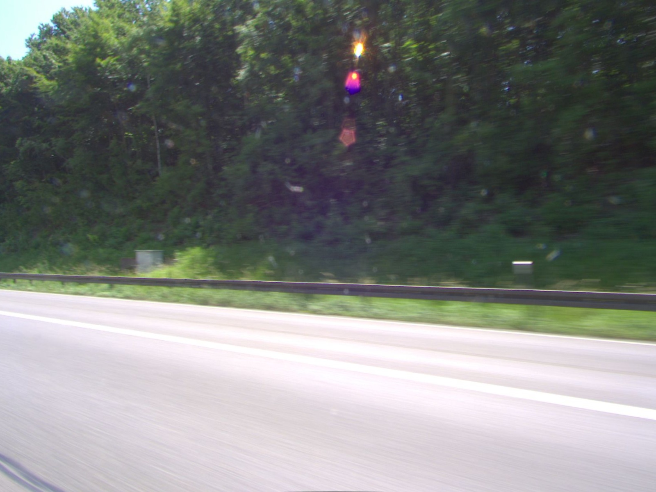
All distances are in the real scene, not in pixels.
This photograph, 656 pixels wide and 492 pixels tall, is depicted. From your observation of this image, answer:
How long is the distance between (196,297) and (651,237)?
13.6 m

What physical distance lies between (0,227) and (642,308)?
52.1 meters

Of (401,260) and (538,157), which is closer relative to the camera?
(401,260)

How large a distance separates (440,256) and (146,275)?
39.0 feet

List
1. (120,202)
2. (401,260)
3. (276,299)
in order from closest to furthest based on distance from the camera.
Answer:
(276,299) < (401,260) < (120,202)

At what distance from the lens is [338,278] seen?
1383 cm

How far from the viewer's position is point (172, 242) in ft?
74.4

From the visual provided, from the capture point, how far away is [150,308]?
1189 cm

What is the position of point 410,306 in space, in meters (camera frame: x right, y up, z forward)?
(2.09, -1.48, 10.13)

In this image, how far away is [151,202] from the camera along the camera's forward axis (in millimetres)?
28796

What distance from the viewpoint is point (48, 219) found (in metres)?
38.1

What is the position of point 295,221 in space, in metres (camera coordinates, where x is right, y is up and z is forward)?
(-1.54, 1.09, 19.03)

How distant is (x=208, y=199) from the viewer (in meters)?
26.3

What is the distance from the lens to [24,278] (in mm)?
22980

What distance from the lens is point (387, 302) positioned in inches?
417

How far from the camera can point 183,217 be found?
2612cm

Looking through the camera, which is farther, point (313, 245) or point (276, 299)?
point (313, 245)

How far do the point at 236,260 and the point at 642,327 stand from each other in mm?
13760

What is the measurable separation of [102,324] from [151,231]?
19549 mm

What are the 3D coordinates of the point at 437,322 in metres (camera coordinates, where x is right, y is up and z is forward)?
(2.43, -1.64, 8.86)

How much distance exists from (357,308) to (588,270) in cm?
609

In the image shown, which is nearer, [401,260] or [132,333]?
[132,333]

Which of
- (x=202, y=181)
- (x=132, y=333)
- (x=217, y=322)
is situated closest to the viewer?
(x=132, y=333)
